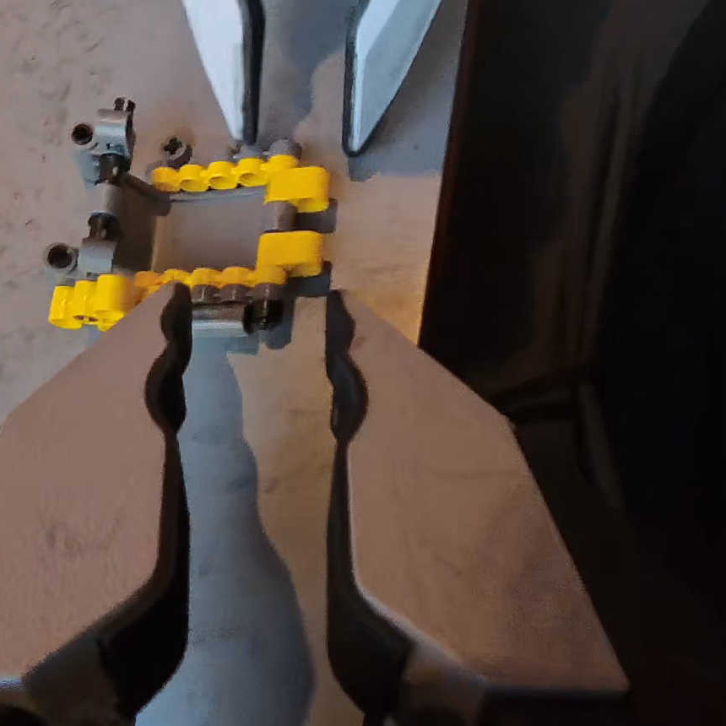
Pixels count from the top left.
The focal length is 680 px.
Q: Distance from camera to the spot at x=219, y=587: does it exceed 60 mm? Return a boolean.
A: True
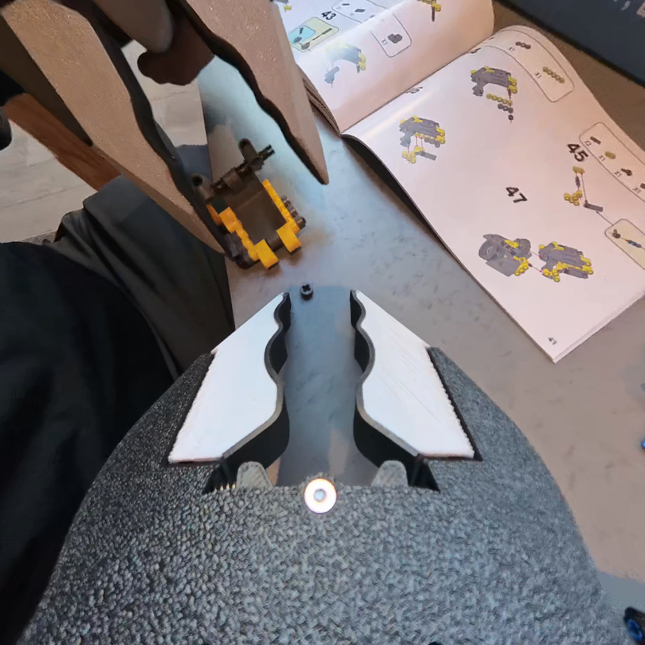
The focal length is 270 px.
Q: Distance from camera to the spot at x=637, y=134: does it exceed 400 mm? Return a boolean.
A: False
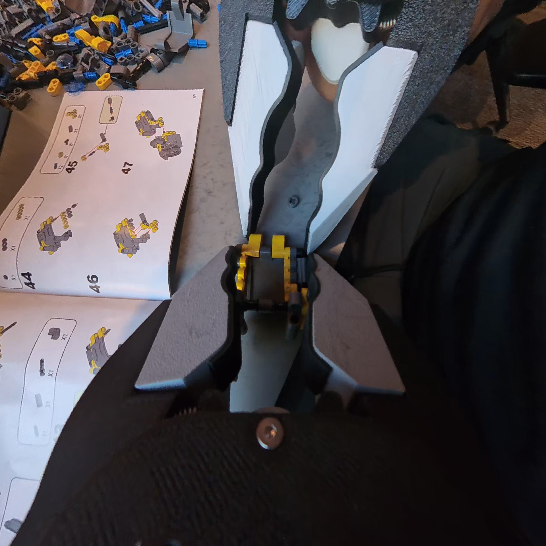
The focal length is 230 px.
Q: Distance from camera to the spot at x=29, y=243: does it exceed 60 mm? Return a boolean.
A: True
